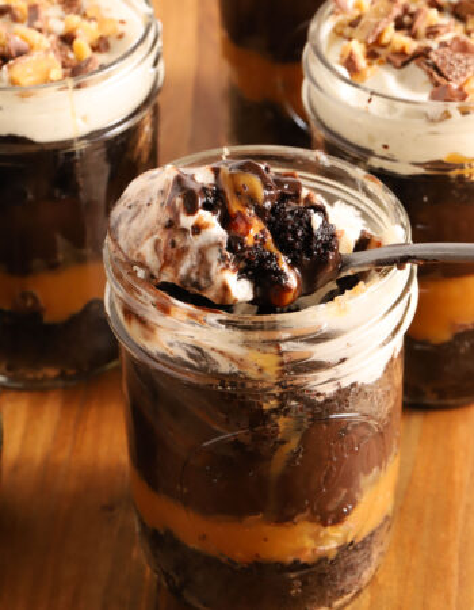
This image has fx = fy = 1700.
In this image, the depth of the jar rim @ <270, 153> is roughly 42.9 centimeters.
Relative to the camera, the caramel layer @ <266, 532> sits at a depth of 40.6 centimeters.
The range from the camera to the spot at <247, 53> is 55.0 centimeters.
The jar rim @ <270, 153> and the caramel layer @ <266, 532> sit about 9.5 centimeters from each other.
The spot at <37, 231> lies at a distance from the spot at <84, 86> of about 4.4 centimeters.
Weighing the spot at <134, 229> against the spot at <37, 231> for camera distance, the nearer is the spot at <134, 229>.
